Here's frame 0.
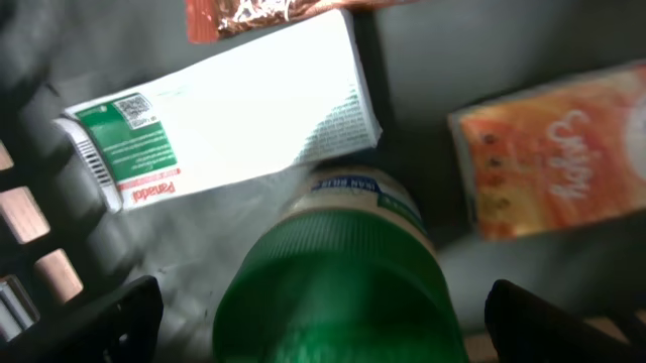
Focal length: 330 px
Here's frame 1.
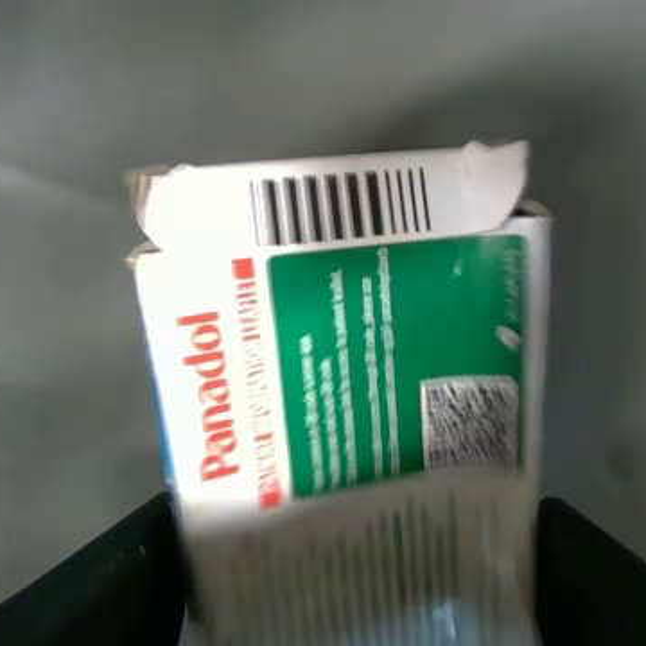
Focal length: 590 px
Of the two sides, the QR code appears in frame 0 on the left.
